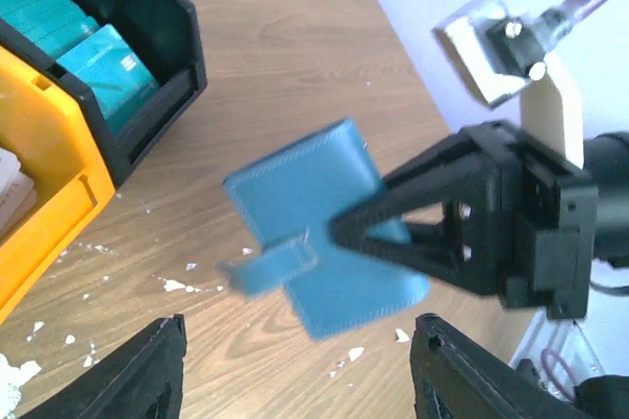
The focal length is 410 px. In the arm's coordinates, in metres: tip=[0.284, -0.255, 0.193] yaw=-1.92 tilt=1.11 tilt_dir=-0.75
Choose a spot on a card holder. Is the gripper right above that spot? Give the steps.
Card holder: pixel (287, 195)
Going straight down, the gripper lands at: (92, 393)
Error right in the image ~ 0.042 m
Error up in the image ~ 0.082 m
Image right, in the arm's axes = (cos(yaw), sin(yaw)) = (cos(-1.92), sin(-1.92)) = (-0.342, -0.940)
Image up, in the arm's axes = (-sin(yaw), cos(yaw)) = (0.940, -0.342)
Move = error right * image right + error up * image up = 0.042 * (-0.342, -0.940) + 0.082 * (0.940, -0.342) = (0.063, -0.068) m
Goal = tip + move = (0.284, -0.255) + (0.063, -0.068) = (0.347, -0.323) m
Length of the move = sqrt(0.063**2 + (-0.068)**2) = 0.093 m
Lined up (within 0.02 m)? 0.093 >= 0.02, so no
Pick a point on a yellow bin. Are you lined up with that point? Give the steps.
Yellow bin: pixel (15, 107)
Going straight down, the gripper lands at: (92, 393)
Error right in the image ~ -0.079 m
Error up in the image ~ 0.120 m
Image right, in the arm's axes = (cos(yaw), sin(yaw)) = (cos(-1.92), sin(-1.92)) = (-0.342, -0.940)
Image up, in the arm's axes = (-sin(yaw), cos(yaw)) = (0.940, -0.342)
Move = error right * image right + error up * image up = -0.079 * (-0.342, -0.940) + 0.120 * (0.940, -0.342) = (0.140, 0.033) m
Goal = tip + move = (0.284, -0.255) + (0.140, 0.033) = (0.424, -0.222) m
Length of the move = sqrt(0.140**2 + 0.033**2) = 0.144 m
Lined up (within 0.02 m)? 0.144 >= 0.02, so no
